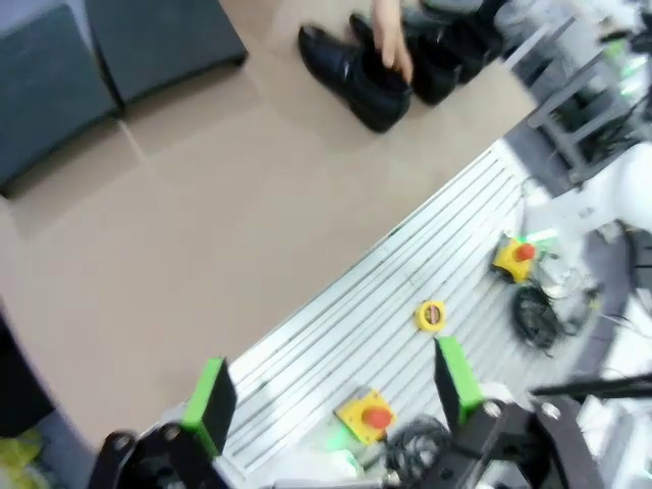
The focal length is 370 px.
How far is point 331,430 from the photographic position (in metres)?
0.60

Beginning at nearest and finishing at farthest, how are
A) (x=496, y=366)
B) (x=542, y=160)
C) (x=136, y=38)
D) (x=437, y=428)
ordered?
(x=136, y=38), (x=437, y=428), (x=496, y=366), (x=542, y=160)

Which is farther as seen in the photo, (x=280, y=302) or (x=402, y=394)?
(x=402, y=394)

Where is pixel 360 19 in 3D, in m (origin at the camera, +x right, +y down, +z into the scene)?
(0.067, -0.484, 0.673)

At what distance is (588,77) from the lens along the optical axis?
1743 millimetres

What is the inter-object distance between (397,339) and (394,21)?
57.1 cm

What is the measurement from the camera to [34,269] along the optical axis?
0.40 meters

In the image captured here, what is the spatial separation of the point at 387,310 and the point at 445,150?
0.33m

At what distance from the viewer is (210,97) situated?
0.55m

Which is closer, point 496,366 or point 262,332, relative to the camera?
point 262,332

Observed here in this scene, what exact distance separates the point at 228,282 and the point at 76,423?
0.952 feet

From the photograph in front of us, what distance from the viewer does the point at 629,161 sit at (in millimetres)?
540

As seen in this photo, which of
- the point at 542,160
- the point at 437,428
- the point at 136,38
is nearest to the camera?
the point at 136,38

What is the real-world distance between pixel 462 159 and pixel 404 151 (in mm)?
133

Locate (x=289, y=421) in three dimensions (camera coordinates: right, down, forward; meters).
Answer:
(-0.066, 0.292, 0.587)

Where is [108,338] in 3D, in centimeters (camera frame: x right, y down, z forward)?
(-28.4, 11.4, 41.1)

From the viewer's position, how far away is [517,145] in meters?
2.21

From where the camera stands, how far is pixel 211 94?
1.805ft

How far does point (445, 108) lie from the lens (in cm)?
71.4

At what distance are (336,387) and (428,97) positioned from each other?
1.896 ft

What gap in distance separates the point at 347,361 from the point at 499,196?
1.900ft

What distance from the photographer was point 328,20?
2.240 feet

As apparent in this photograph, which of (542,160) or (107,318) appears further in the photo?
(542,160)
